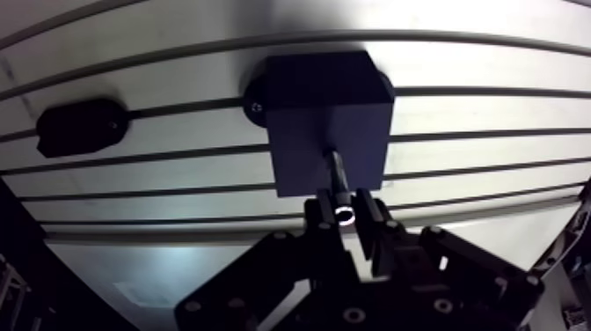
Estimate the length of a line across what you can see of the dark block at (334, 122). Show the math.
Actual size ≈ 7.3 cm
Edge pixels: (267, 127), (390, 119)
Apparent size = √((390 − 267)² + (127 − 119)²) = 123 px
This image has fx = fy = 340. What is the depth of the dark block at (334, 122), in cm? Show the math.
Depth = focal length × actual size ÷ apparent size = 340 × 7.3 ÷ 123 = 20.2 cm
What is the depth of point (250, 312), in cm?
10.1
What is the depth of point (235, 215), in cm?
36.6
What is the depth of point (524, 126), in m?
0.279
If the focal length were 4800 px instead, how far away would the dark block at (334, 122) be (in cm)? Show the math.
Depth = focal length × actual size ÷ apparent size = 4800 × 7.3 ÷ 123 = 284.9 cm
